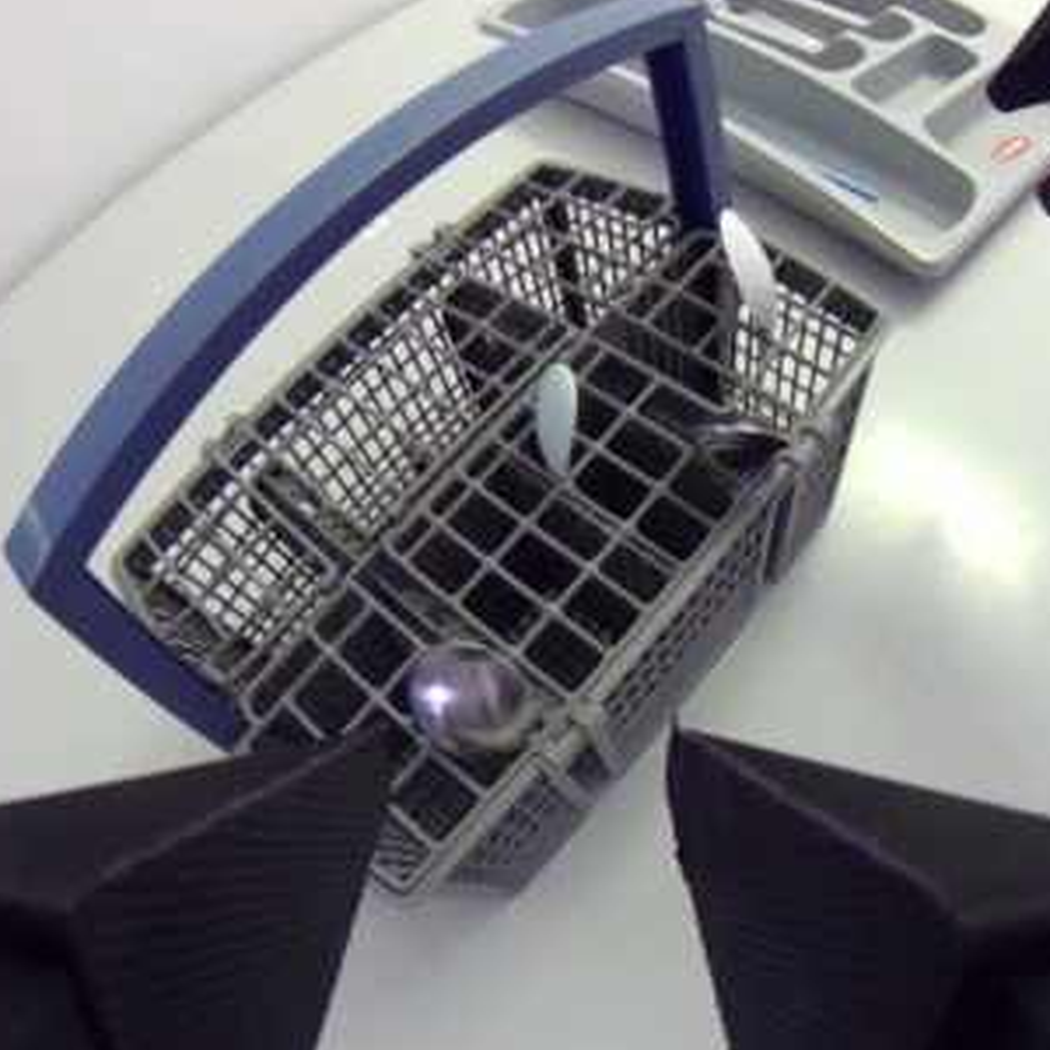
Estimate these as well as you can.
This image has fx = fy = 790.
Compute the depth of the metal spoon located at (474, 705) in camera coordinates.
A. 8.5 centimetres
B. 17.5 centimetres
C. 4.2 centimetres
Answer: B
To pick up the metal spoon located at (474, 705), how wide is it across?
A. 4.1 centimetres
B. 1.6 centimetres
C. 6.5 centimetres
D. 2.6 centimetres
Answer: D
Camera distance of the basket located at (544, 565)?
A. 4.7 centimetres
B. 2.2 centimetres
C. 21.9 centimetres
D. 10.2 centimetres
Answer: C
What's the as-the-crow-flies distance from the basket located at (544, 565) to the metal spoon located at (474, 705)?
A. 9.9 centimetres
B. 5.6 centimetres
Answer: B
